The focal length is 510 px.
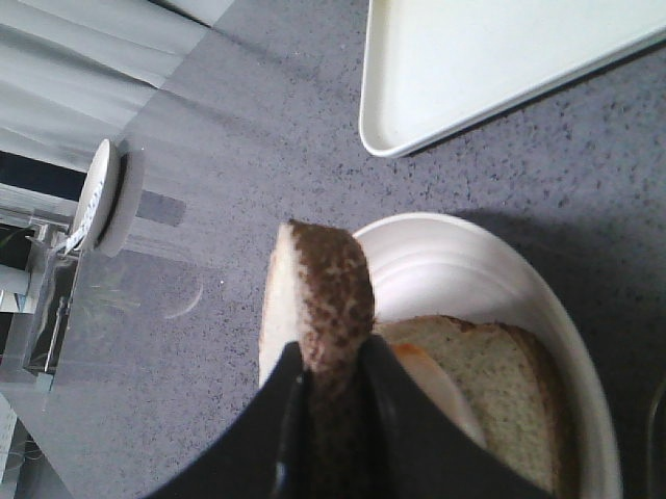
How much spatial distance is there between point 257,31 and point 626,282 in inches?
17.84

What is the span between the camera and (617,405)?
0.514 ft

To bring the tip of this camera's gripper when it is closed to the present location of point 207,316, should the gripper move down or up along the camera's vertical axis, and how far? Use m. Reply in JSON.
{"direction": "down", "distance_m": 0.033}

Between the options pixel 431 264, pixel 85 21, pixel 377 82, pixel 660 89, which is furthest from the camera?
pixel 85 21

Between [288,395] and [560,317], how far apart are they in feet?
0.32

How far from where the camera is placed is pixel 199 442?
1.225 feet

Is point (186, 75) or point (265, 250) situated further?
point (186, 75)

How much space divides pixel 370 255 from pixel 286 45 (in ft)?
0.90

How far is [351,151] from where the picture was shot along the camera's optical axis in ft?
1.04

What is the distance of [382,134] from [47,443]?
0.76 metres

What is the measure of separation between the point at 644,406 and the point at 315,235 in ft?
0.37

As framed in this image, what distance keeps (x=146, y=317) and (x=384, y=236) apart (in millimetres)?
396

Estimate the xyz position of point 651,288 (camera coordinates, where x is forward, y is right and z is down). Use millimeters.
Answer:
(158, 99, 16)

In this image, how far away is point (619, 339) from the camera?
162 millimetres

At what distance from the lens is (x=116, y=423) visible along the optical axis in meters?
0.54

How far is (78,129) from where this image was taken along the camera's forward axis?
0.99 metres

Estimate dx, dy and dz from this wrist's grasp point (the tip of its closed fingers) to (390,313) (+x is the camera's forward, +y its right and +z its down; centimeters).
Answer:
(12.6, 2.6, 0.4)

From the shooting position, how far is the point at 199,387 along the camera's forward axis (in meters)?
0.40

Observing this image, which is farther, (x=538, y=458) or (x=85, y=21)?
(x=85, y=21)

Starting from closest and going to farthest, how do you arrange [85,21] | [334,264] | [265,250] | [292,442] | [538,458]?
[292,442], [334,264], [538,458], [265,250], [85,21]

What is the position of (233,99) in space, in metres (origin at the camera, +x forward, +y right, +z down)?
(0.523, -0.098, -0.141)

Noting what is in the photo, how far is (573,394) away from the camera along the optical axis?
0.15 metres

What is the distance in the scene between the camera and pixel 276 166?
15.72 inches

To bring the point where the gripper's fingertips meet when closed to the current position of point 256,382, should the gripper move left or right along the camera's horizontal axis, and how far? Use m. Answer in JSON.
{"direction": "left", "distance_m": 0.050}

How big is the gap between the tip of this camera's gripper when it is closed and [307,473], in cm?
2.9

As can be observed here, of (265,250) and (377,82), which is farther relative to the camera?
(265,250)

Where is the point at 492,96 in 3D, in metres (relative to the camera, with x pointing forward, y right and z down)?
(0.231, 0.073, -0.064)
